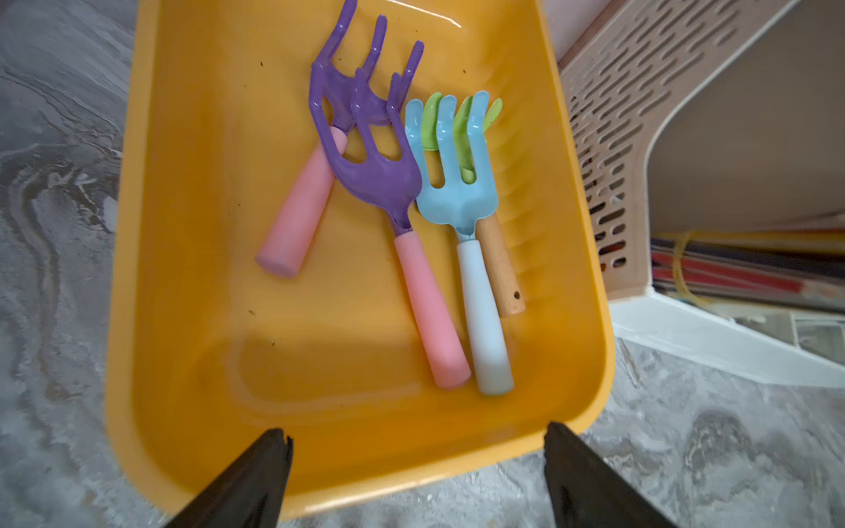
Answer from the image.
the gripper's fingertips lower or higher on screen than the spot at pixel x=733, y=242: lower
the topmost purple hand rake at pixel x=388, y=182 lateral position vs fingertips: left 1.9 centimetres
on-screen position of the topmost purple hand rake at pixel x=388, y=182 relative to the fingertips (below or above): above
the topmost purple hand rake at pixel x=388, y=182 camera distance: 20.8 centimetres
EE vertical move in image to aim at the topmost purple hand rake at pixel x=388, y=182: up
